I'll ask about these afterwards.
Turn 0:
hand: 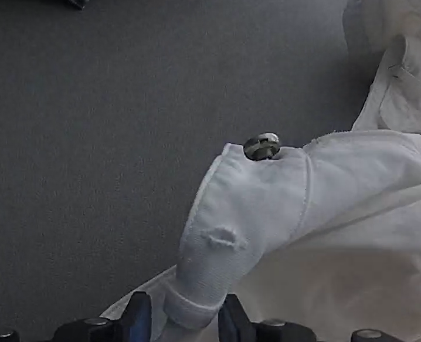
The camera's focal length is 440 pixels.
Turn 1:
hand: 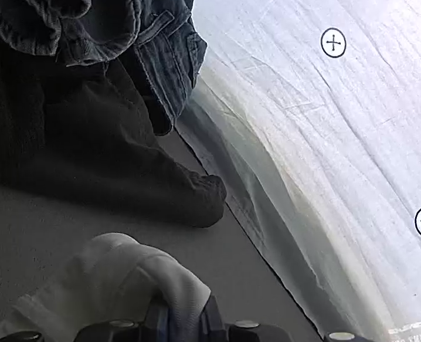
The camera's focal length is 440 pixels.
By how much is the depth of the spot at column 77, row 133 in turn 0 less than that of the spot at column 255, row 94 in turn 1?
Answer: 0.187 metres
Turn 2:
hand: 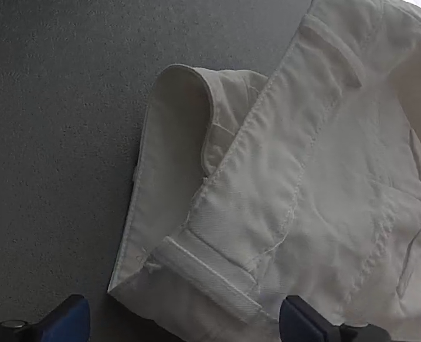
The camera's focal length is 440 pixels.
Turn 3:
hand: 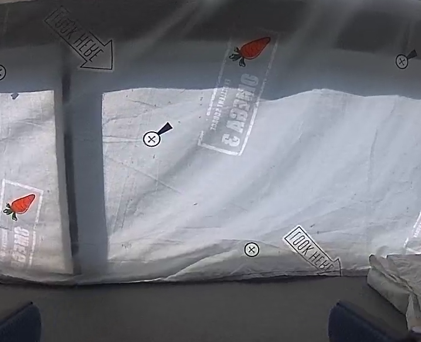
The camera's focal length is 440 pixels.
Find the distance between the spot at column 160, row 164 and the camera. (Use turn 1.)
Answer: about 0.365 metres
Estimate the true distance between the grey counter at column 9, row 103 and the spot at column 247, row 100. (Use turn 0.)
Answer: about 0.179 metres
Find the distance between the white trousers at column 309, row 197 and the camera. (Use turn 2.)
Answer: about 0.173 metres
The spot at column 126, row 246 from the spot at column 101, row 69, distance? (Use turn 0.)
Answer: about 0.144 metres
